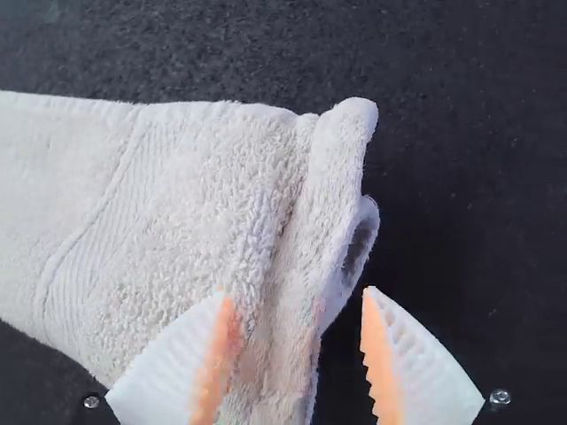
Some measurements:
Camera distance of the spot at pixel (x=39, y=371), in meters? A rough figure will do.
about 0.19 meters
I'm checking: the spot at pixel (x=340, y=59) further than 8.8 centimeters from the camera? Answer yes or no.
yes
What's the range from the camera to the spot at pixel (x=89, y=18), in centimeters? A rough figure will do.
about 21 centimeters
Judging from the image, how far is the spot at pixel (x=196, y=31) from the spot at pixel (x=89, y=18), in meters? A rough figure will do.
about 0.08 meters
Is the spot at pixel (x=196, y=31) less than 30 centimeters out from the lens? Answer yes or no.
yes
